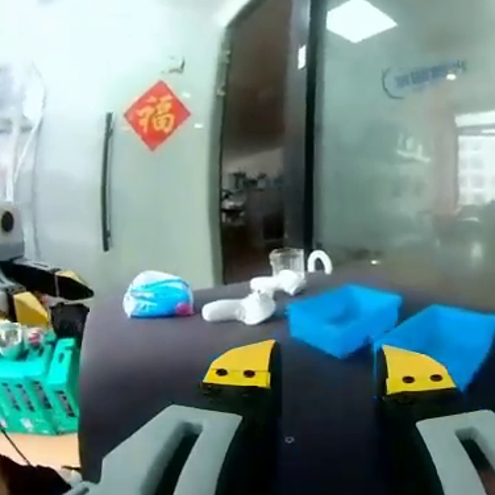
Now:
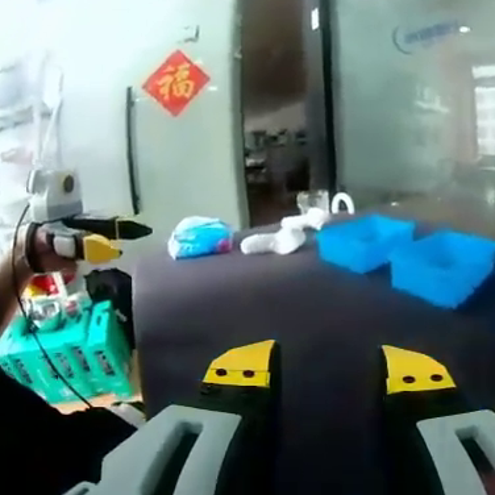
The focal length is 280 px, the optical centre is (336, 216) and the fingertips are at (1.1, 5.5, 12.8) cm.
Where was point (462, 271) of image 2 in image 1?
[460, 356]
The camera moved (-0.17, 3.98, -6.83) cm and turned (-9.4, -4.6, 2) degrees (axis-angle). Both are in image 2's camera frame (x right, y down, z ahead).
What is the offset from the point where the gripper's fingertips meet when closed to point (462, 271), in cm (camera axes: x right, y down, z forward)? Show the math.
Same point in image 1: (460, 356)
Lens distortion: too large to triangulate
Depth by eye ≈ 31.6 cm
Right of the camera ≈ 15.6 cm
Down from the camera ≈ 6.8 cm
From the fingertips = (right, down, depth) - fingertips = (15.6, 6.8, 31.6) - (1.1, 5.5, 12.8) = (14.5, 1.3, 18.8) cm
Is that point where the fingertips would close? no
